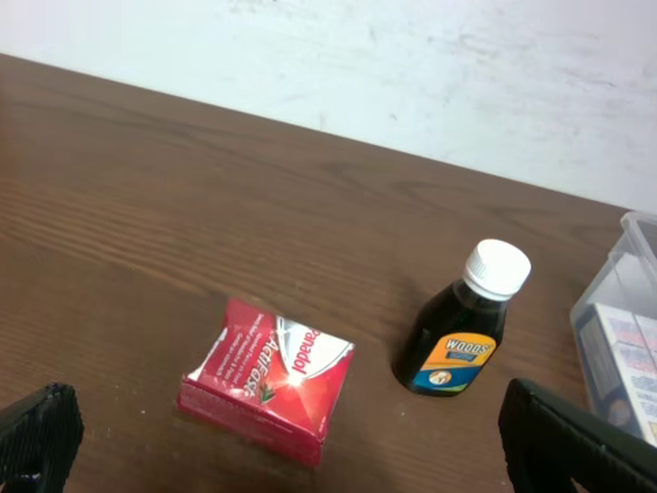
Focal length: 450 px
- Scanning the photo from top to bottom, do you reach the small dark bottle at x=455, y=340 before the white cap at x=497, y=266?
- no
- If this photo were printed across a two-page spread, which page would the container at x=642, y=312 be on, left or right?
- right
